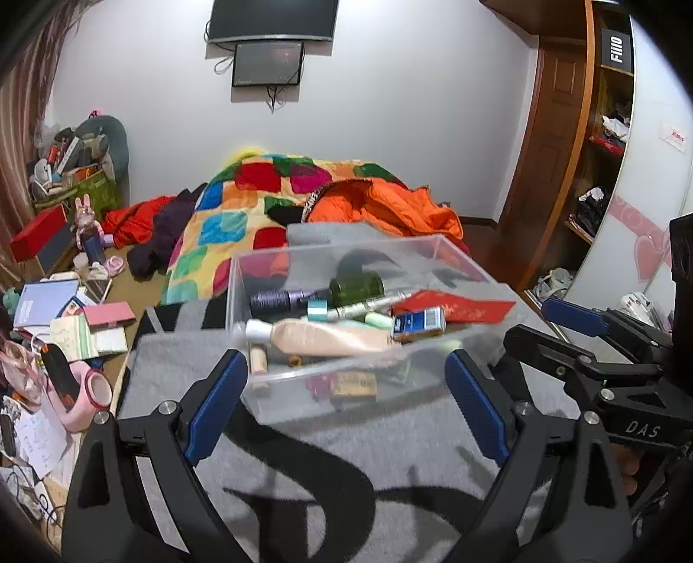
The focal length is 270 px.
Between the point at (168,163) and the point at (536,335), the one that comes first in depth is the point at (536,335).
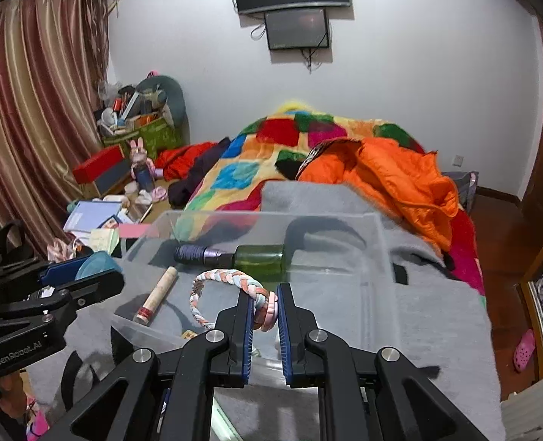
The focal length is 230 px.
Between the point at (396,272) and the point at (227,202), the one that comes first in depth is the point at (396,272).
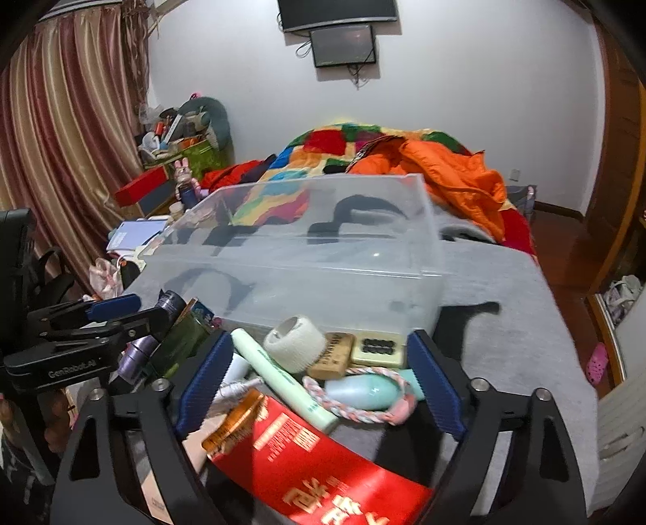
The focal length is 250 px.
Between the point at (320,118) and the point at (345,304), the one that comes first in depth is the point at (345,304).
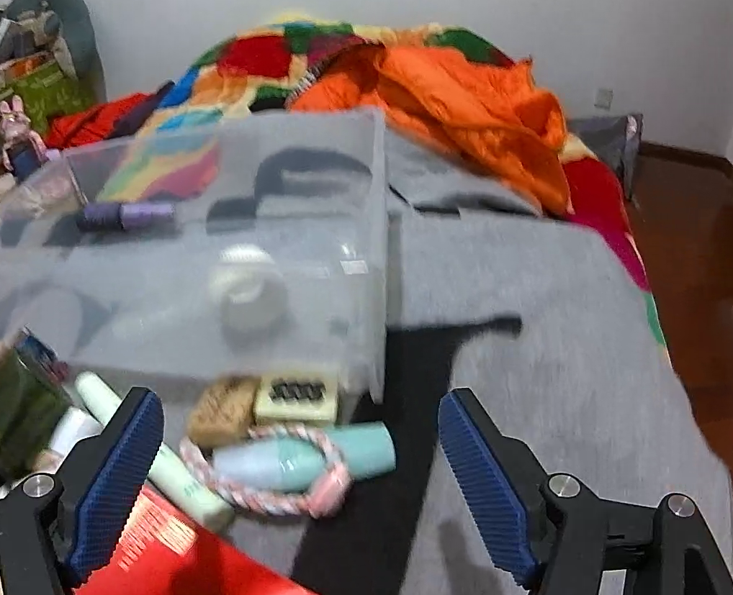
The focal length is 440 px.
Between the point at (506,180) and the point at (608,3), the one that comes first in depth is the point at (506,180).
